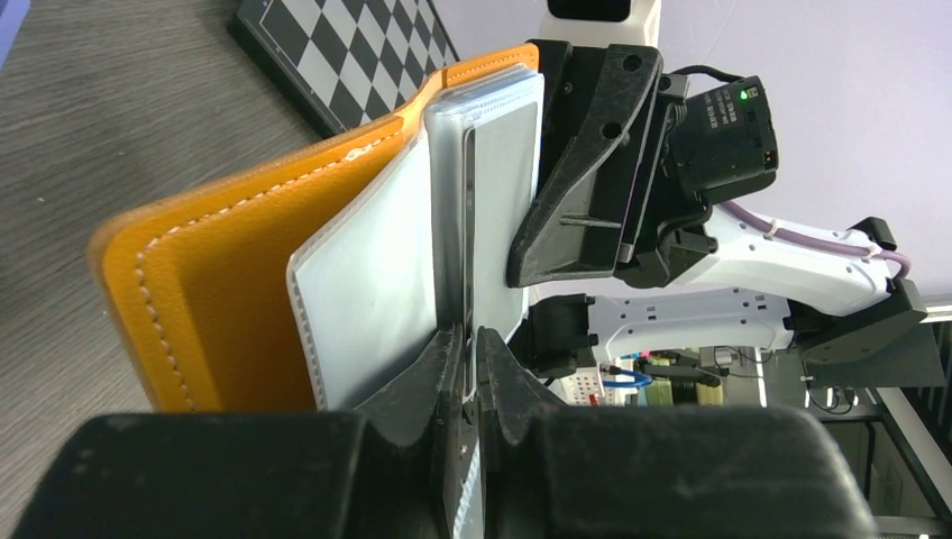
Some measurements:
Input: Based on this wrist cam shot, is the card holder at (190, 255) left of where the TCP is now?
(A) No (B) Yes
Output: B
